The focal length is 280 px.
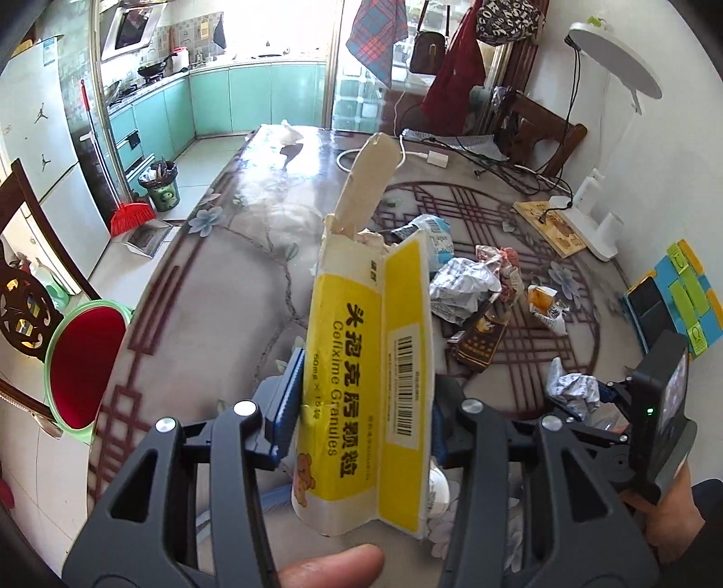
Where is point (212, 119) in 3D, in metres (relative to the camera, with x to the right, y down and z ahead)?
(-1.435, -1.602, 2.081)

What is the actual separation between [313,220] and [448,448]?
1.153ft

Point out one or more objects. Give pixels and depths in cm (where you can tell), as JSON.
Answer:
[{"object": "green-rimmed red tub", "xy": [85, 362]}, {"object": "torn yellow medicine box", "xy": [356, 362], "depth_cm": 10.0}]

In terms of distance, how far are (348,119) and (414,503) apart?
4.058ft

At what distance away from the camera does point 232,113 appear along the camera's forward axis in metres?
2.08

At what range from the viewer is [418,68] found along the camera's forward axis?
79.3cm

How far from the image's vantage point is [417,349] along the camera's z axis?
9.6 centimetres

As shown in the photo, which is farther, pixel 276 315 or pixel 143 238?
pixel 143 238

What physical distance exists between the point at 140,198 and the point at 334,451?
195.4 centimetres

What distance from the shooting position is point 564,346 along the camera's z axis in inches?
11.41

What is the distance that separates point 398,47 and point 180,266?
3.365 feet

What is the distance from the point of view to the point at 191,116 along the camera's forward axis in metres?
1.98

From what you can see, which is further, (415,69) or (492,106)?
(492,106)

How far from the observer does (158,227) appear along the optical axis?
1.34m

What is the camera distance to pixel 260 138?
547mm

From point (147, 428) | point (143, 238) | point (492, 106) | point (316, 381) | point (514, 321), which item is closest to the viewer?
point (316, 381)

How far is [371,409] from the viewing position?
0.317ft

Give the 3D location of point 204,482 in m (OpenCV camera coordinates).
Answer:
(-0.130, 0.166, 0.161)
